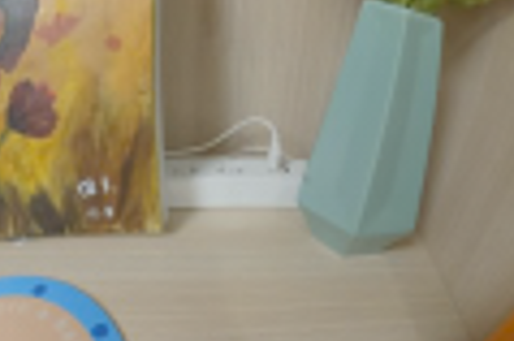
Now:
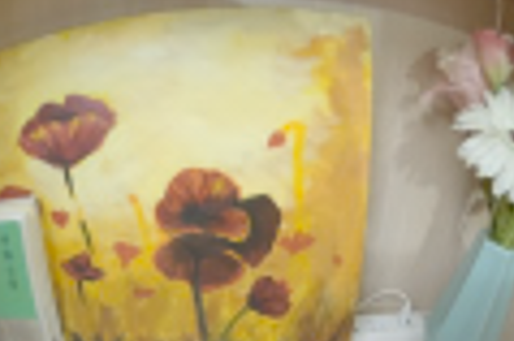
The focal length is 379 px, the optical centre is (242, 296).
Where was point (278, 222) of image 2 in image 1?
[36, 9]
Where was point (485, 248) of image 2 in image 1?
[365, 8]
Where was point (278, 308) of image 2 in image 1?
[43, 124]
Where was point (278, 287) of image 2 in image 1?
[39, 92]
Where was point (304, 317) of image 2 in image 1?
[78, 133]
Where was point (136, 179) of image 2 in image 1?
out of view
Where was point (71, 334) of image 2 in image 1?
out of view
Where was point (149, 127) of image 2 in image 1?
out of view
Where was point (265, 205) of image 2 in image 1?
out of view
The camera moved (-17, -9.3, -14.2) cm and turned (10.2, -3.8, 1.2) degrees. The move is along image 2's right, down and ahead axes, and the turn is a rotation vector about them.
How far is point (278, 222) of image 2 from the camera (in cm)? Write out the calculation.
Same point in image 1: (36, 9)
Lens distortion: too large to triangulate
Depth by eye ≈ 35.5 cm
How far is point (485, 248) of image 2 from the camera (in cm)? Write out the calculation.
Same point in image 1: (365, 8)
Lens distortion: too large to triangulate
Depth by eye ≈ 33.3 cm
